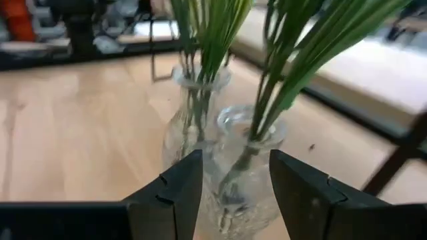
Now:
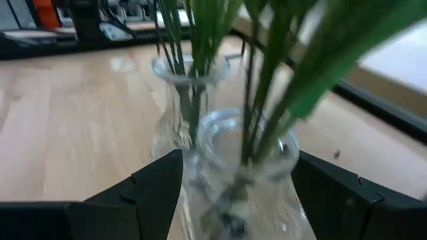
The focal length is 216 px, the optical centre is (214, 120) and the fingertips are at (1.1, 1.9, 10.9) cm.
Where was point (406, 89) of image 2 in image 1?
[361, 94]
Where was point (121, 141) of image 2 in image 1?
[127, 142]
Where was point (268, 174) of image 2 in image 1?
[266, 147]
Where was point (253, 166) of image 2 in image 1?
[257, 141]
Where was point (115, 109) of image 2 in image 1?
[117, 115]
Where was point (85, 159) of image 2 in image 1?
[96, 159]
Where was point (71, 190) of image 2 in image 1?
[89, 187]
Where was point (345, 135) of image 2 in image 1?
[318, 131]
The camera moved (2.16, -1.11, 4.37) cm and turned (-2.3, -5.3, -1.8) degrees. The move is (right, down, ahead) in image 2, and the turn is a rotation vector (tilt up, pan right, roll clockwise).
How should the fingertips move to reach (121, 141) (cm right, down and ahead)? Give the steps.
In image 1: (127, 142)
Lens distortion: small
Without the rotation = (127, 142) rotated by (2.3, 5.3, 1.8) degrees = (149, 130)
Disparity in x = 149 − 121 = 28 px
Pixels from centre = 149 − 214 = -65 px
Depth = (focal length × move right − pixels from centre × move ahead) ÷ disparity = (216 × 2.16 − (-65) × 4.37) ÷ 28 = (466.56 − (-284.05)) ÷ 28 = 750.61 ÷ 28 = 26.8 cm
Right of the camera = (x − centre x) × depth ÷ focal length = (121 − 214) × 26.8 ÷ 216 = -11.5 cm
Down from the camera = (y − centre y) × depth ÷ focal length = (141 − 120) × 26.8 ÷ 216 = 2.6 cm
From the fingertips = (right, down, depth) − fingertips = (-11.5, 2.6, 26.8) − (1.1, 1.9, 10.9) = (-12.6, 0.7, 15.9) cm
Between the fingers? no
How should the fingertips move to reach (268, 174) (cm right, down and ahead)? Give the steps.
In image 1: (266, 147)
Lens distortion: small
Without the rotation = (266, 147) rotated by (2.3, 5.3, 1.8) degrees = (287, 141)
Disparity in y = 141 − 174 = -33 px
Pixels from centre = 141 − 120 = 21 px
Depth = (focal length × move down − pixels from centre × move ahead) ÷ disparity = (216 × (-1.11) − 21 × 4.37) ÷ (-33) = (-239.76 − 91.77) ÷ (-33) = -331.53 ÷ (-33) = 10.0 cm
Right of the camera = (x − centre x) × depth ÷ focal length = (268 − 214) × 10.0 ÷ 216 = 2.5 cm
Down from the camera = (y − centre y) × depth ÷ focal length = (174 − 120) × 10.0 ÷ 216 = 2.5 cm
From the fingertips = (right, down, depth) − fingertips = (2.5, 2.5, 10.0) − (1.1, 1.9, 10.9) = (1.4, 0.6, -0.9) cm
Between the fingers? yes
